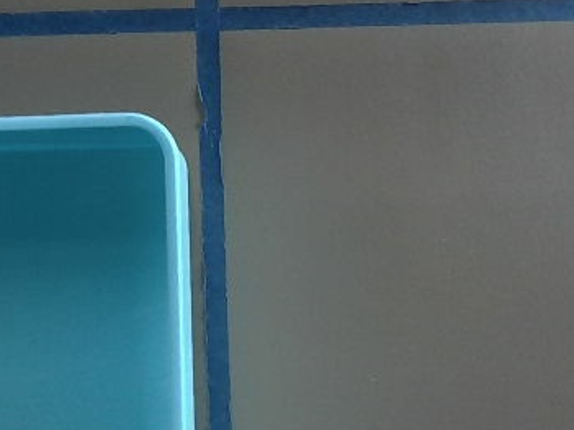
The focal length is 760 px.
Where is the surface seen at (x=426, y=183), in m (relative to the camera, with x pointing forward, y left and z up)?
(0.337, -0.062, 0.014)

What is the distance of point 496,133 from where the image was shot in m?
0.335

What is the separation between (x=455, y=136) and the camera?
335 millimetres

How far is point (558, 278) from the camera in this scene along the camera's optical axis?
0.342 metres

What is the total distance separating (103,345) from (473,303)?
0.540ft

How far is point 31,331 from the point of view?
1.102 feet

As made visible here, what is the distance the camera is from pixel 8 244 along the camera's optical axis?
332 mm

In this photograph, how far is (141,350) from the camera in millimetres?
338

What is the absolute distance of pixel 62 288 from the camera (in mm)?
334

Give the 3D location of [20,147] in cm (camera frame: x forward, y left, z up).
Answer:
(32.8, 11.5, 2.9)

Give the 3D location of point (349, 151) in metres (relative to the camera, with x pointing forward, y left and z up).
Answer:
(0.334, -0.028, 0.028)

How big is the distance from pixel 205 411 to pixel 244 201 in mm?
95

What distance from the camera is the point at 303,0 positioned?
327mm

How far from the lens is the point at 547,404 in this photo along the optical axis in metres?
0.348

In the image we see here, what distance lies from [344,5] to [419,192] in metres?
0.089

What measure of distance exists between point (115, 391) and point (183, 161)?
0.345 ft

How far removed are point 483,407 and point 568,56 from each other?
16.3 centimetres

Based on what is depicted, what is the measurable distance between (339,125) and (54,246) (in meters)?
0.135
